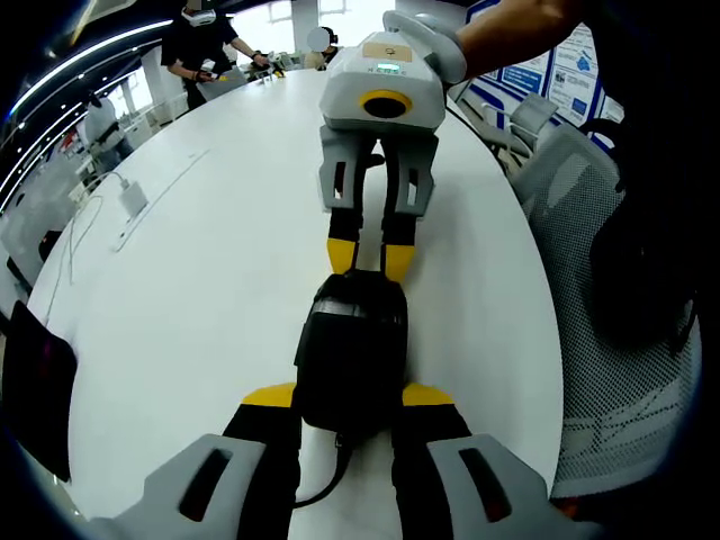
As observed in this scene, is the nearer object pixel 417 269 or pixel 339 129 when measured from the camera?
pixel 339 129

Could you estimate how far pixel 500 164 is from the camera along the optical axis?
34.9cm

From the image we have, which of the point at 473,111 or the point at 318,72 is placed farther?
the point at 473,111

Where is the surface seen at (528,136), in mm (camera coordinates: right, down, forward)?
(1427, -1133, 1308)

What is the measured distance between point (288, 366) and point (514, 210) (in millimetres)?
339

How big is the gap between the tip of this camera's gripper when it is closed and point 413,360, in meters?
0.068

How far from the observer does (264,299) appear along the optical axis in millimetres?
196

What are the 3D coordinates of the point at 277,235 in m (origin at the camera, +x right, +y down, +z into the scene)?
(-0.081, -0.041, 0.239)

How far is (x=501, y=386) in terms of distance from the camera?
0.152 m

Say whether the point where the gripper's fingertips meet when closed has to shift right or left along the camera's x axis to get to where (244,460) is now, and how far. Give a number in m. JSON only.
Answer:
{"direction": "left", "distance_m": 0.036}

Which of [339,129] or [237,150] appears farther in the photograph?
[237,150]

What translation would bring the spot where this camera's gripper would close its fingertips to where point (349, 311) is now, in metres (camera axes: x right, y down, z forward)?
(-0.005, -0.044, -0.024)

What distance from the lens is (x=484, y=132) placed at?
4.320ft

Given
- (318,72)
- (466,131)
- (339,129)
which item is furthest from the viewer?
(318,72)

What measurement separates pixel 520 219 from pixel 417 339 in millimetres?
236

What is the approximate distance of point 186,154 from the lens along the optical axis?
0.405 meters

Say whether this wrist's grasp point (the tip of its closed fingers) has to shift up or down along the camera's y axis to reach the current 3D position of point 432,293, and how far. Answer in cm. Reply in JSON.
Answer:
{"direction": "up", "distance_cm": 4.2}

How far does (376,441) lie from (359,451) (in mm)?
14

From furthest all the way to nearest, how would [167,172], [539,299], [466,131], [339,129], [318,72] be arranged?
[318,72]
[466,131]
[167,172]
[539,299]
[339,129]

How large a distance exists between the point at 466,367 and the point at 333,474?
0.128m

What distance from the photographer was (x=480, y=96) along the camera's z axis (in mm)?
2588

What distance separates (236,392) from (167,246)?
213mm

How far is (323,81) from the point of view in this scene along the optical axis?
827mm

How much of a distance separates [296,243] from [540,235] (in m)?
0.344

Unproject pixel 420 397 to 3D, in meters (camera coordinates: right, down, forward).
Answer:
(0.028, 0.052, 0.089)

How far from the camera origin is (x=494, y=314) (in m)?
0.189

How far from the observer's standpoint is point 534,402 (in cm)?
14.0
